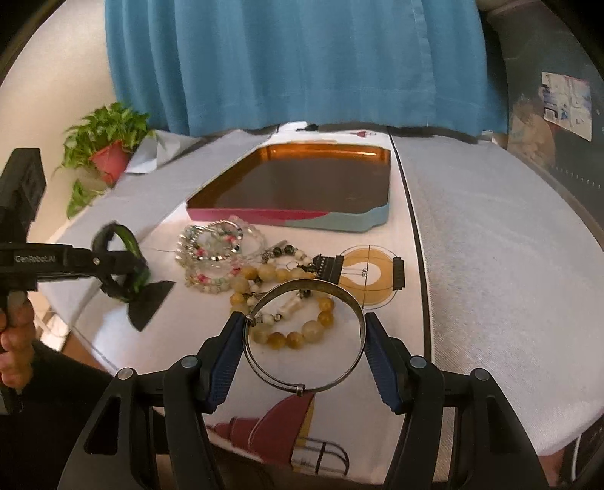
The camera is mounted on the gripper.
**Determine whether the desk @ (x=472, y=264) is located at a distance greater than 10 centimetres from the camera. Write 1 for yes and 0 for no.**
1

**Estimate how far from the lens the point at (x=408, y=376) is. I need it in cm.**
6.8 centimetres

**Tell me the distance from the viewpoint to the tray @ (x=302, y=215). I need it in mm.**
213 millimetres

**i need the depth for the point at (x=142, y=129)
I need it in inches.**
19.8 inches

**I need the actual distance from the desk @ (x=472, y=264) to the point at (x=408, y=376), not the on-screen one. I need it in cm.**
14.2 centimetres

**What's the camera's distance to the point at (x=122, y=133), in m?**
0.477 metres

